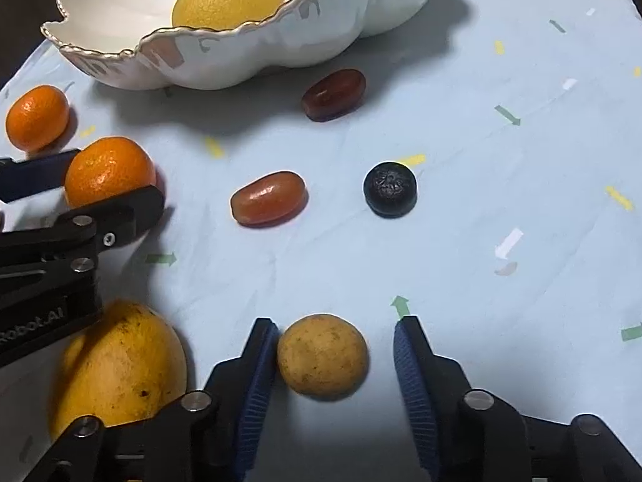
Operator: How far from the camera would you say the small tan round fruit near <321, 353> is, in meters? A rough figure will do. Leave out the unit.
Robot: 0.11
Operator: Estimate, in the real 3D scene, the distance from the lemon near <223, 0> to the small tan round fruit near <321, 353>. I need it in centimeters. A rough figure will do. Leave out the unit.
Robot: 16
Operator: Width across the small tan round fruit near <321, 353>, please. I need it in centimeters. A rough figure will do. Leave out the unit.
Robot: 3
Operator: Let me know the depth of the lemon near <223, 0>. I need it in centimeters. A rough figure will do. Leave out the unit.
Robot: 16
